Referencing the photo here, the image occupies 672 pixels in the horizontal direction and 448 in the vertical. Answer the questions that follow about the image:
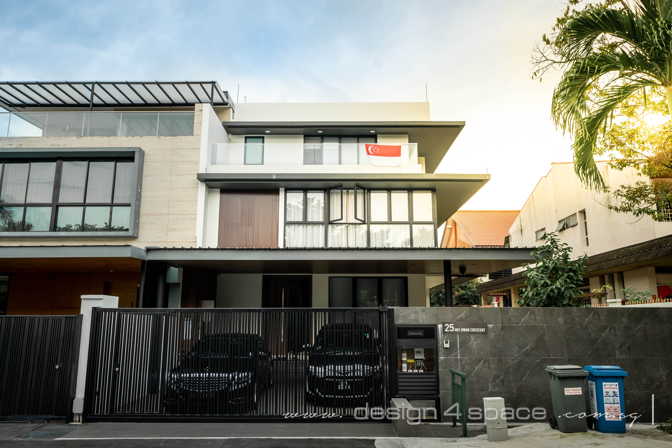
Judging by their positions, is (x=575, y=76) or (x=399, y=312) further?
(x=399, y=312)

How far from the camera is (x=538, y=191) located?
25766 millimetres

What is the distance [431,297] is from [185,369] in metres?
27.5

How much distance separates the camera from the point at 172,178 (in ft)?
46.0

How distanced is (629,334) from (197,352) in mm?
7667

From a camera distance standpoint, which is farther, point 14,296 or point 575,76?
point 14,296

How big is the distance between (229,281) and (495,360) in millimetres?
11241

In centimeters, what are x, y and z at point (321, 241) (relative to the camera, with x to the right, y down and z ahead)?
(-51, 62, 1443)

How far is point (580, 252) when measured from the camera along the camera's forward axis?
68.1 feet

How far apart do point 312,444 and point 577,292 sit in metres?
5.68

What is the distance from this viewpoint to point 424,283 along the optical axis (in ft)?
52.8

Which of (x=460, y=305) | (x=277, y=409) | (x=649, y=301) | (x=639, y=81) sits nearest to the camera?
(x=639, y=81)

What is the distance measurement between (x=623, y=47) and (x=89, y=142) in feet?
49.1

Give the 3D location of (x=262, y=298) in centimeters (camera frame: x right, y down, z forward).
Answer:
(-284, 286, 1596)

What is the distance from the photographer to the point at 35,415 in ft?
23.8

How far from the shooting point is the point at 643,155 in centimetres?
967

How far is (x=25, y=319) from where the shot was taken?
749 centimetres

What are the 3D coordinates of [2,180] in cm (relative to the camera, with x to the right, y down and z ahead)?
(-1112, -144, 1384)

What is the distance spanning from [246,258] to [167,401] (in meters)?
4.92

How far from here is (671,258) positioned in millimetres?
13102

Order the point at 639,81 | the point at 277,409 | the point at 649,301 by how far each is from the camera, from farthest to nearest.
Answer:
the point at 649,301
the point at 277,409
the point at 639,81

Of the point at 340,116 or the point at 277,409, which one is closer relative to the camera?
the point at 277,409

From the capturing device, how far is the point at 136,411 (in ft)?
23.6
